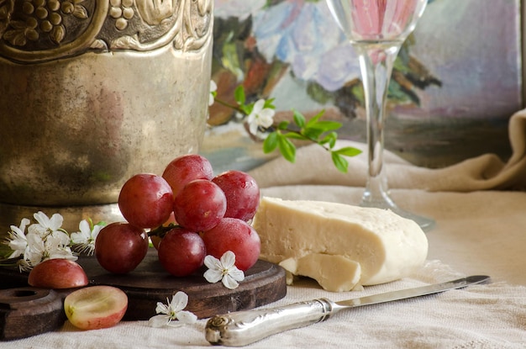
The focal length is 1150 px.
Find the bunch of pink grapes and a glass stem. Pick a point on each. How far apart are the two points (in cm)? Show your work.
Bunch of pink grapes: pixel (182, 218), depth ≈ 53.3 cm
Glass stem: pixel (376, 116), depth ≈ 74.4 cm
Difference in the image plane ≈ 12.4 cm
Depth difference = 74.4 − 53.3 = 21.1 cm
Straight-line distance = √(difference in the image plane² + depth difference²) = √(12.4² + 21.1²) = 24.5 cm
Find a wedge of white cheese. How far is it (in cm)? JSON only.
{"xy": [339, 242], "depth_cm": 57.0}
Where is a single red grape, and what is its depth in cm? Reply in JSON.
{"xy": [234, 241], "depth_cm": 53.5}
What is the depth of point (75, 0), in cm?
59.3
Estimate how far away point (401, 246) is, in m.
0.570
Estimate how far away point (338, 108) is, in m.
0.914
